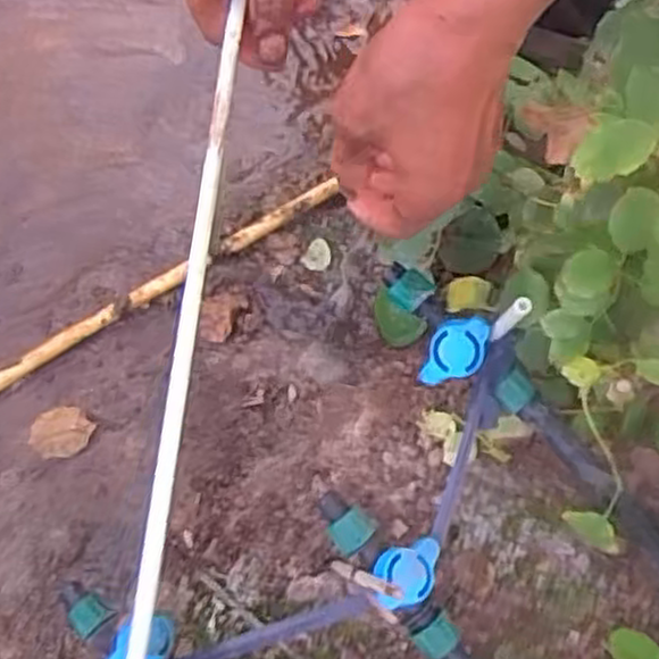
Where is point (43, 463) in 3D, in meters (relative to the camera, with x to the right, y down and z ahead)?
(-0.225, 0.105, 0.669)

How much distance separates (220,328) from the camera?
2.271ft

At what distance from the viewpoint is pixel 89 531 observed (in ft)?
2.131

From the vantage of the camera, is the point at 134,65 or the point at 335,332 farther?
the point at 134,65

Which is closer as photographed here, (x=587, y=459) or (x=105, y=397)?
(x=587, y=459)

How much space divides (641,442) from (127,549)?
1.223 feet

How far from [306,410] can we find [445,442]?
0.124 meters

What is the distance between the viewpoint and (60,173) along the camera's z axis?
74.7 cm

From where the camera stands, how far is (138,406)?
690mm

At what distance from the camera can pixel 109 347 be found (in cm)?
69.6

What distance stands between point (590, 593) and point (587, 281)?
0.207 m

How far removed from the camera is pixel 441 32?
329 mm

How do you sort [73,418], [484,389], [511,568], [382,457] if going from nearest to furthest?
[484,389] < [511,568] < [382,457] < [73,418]

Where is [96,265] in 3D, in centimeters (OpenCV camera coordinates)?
(-19.9, -5.5, 72.4)

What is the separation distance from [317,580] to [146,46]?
0.507 metres

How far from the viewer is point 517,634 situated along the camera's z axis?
522 millimetres

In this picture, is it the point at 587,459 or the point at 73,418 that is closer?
the point at 587,459

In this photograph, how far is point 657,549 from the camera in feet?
1.582

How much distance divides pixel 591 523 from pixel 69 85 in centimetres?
57.7

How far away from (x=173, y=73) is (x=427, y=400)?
0.403 meters

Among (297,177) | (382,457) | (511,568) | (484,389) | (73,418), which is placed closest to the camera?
(484,389)

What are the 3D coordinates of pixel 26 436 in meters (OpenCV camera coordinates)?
(-0.241, 0.085, 0.674)

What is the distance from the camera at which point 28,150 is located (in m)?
0.748
